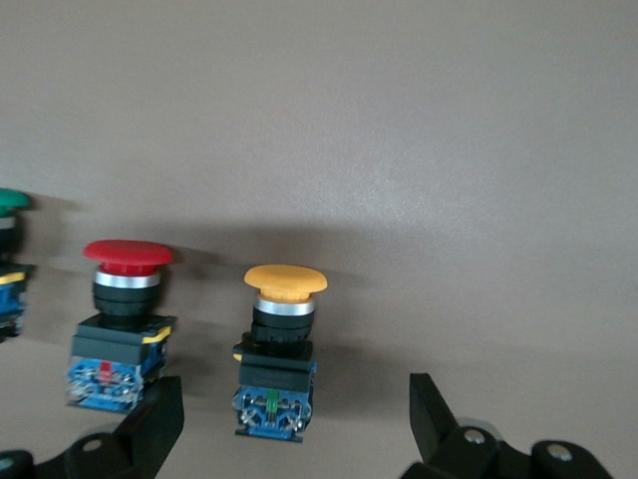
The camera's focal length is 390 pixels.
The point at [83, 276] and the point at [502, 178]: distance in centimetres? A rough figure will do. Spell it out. twenty-three centimetres
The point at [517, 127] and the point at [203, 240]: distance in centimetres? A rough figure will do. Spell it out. eighteen centimetres
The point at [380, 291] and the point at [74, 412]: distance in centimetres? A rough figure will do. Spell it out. eighteen centimetres
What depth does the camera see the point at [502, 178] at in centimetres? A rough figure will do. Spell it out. twenty centimetres
